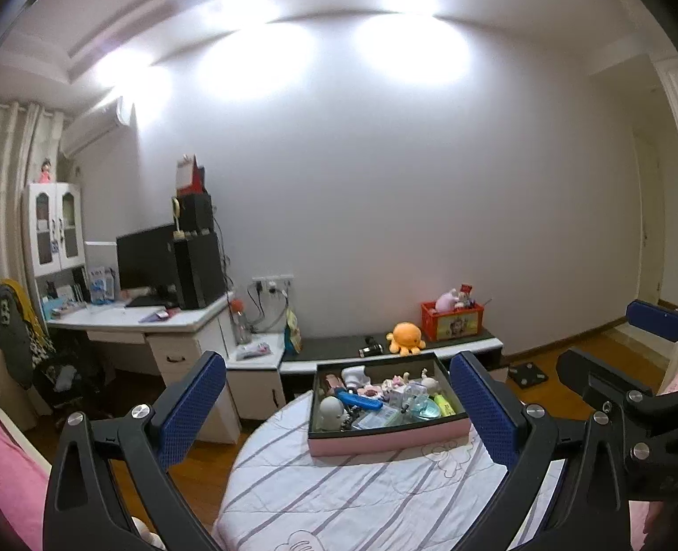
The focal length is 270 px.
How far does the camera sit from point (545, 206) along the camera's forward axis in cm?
144.3

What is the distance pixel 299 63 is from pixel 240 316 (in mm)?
1564

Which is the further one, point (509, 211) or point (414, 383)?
point (509, 211)

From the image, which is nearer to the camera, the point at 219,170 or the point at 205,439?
the point at 205,439

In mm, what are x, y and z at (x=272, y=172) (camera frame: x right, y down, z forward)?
(-370, -579, 1419)

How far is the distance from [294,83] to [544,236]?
6.268ft

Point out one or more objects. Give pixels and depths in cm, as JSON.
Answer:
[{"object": "striped round table", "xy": [364, 505], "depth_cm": 27.4}, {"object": "blue tube", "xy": [358, 400], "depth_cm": 47.2}, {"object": "pink tray", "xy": [388, 441], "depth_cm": 37.8}]

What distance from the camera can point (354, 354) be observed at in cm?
134.8

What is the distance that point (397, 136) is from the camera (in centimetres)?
138.2

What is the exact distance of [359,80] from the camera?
1.311 m

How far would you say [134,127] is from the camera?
52.60 inches

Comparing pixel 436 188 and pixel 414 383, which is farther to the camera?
pixel 436 188

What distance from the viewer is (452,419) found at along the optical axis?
0.374 m

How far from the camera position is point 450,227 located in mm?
1480

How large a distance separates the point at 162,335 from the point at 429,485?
118.2 centimetres

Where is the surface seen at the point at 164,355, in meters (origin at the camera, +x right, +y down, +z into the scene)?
(-0.809, 0.372, 1.043)

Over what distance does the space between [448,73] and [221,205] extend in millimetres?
1659

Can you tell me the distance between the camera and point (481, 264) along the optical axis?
152.1cm
